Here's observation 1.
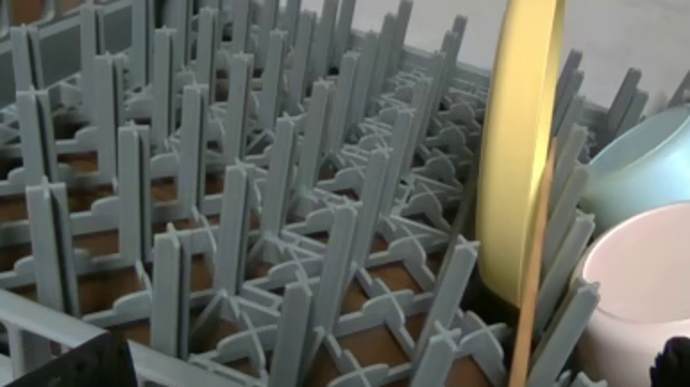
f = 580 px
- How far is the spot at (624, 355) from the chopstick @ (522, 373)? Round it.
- 5 cm
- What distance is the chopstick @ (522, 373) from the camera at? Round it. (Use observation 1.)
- 26 cm
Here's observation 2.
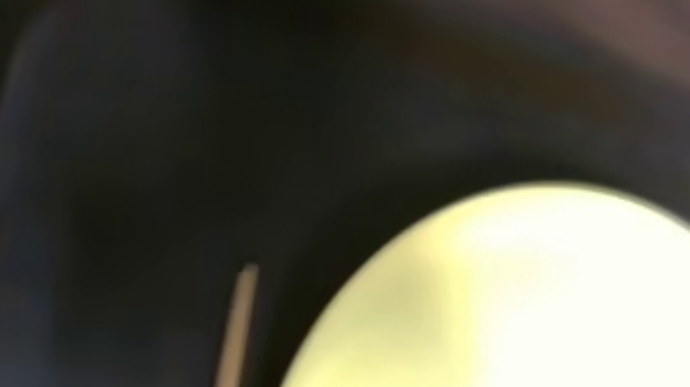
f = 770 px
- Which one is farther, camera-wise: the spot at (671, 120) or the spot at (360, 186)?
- the spot at (671, 120)
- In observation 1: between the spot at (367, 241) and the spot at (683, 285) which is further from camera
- the spot at (367, 241)
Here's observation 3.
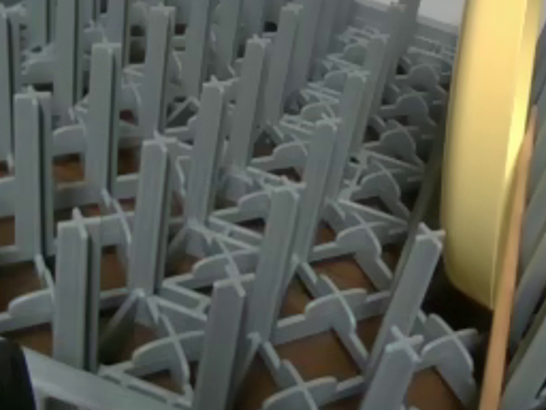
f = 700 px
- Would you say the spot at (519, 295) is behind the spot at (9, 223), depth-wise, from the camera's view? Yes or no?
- no
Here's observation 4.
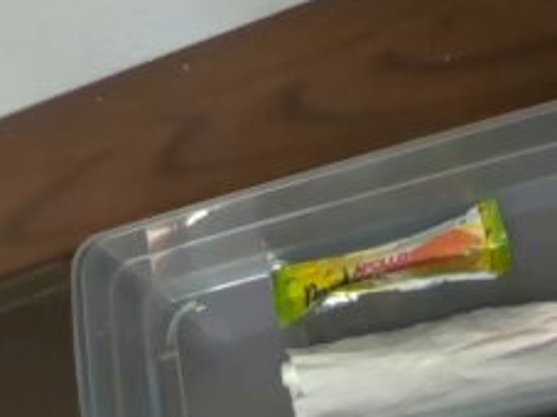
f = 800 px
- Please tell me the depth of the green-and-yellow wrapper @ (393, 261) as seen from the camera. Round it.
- 47 cm
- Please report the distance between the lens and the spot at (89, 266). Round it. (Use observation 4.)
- 44 cm
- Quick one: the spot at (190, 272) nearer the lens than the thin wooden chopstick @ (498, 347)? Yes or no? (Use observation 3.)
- no
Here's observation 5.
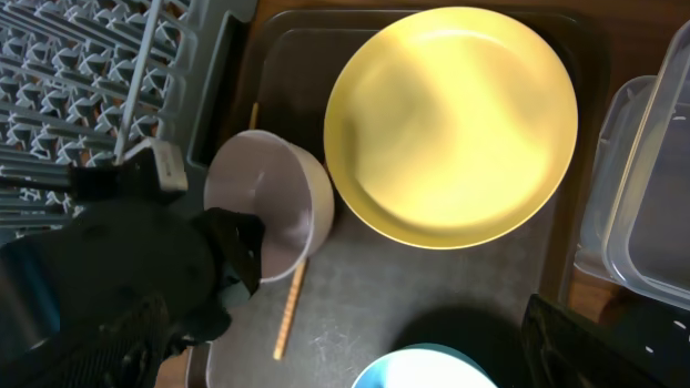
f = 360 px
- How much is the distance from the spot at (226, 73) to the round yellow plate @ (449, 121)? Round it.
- 22 cm
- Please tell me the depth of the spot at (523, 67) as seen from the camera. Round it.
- 27 cm
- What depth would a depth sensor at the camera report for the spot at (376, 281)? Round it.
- 30 cm
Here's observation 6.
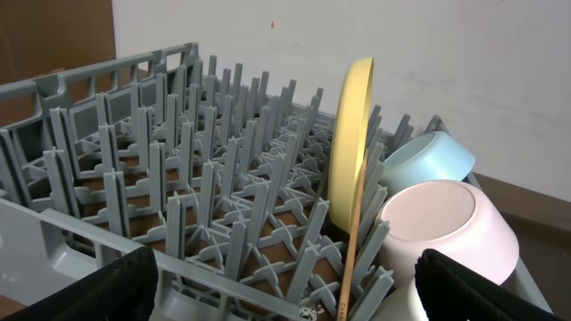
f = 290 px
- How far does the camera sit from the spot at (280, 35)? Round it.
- 56 cm
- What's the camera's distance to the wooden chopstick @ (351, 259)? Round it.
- 26 cm
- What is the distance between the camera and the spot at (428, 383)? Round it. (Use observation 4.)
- 44 cm
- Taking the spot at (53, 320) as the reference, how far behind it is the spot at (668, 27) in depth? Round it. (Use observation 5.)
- 14 cm
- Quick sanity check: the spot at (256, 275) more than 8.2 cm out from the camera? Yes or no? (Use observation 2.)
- yes
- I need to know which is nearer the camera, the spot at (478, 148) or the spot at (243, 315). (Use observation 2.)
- the spot at (243, 315)
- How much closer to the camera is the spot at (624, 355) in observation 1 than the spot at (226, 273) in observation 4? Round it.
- 27 cm
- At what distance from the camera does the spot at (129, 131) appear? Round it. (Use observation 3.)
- 39 cm
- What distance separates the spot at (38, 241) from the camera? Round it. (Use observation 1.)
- 24 cm
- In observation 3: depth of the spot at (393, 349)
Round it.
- 20 cm
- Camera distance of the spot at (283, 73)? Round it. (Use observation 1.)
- 47 cm
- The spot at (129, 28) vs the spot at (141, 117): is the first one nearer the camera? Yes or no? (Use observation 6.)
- no
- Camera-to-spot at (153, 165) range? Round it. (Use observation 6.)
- 27 cm
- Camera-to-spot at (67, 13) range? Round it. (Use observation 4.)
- 54 cm
